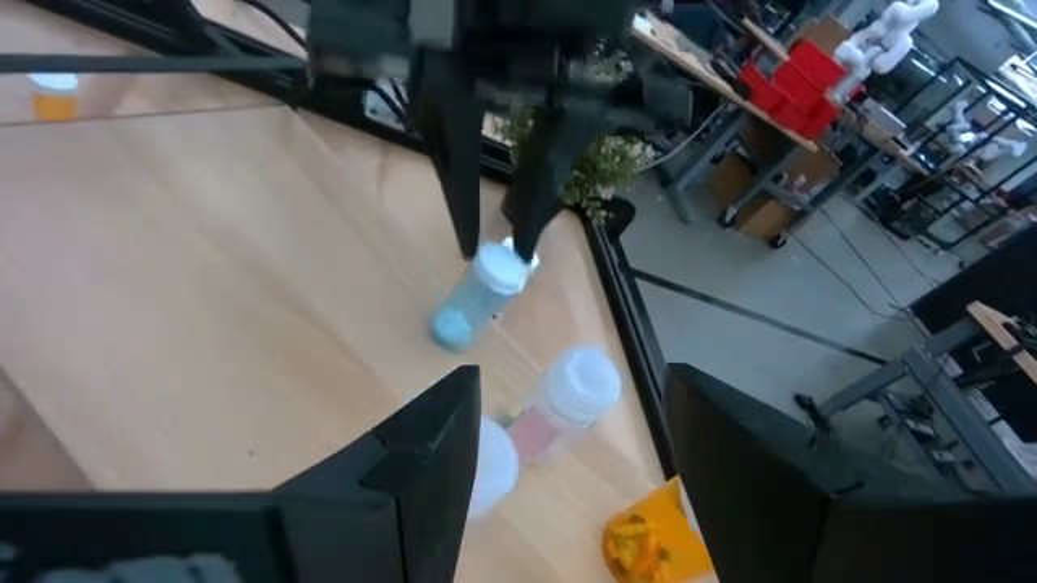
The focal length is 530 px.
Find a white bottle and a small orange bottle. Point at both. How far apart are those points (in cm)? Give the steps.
White bottle: at (580, 386), depth ≈ 22.8 cm
Small orange bottle: at (55, 86), depth ≈ 36.1 cm
Offset across the image ≈ 39.5 cm
Depth offset = 36.1 - 22.8 = 13.3 cm
Total distance = √(offset across the image² + depth offset²) = √(39.5² + 13.3²) = 41.7 cm
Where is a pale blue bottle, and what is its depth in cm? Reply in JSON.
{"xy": [491, 284], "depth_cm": 24.2}
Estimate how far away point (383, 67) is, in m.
0.218
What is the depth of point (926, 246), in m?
5.222
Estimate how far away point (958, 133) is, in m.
4.632
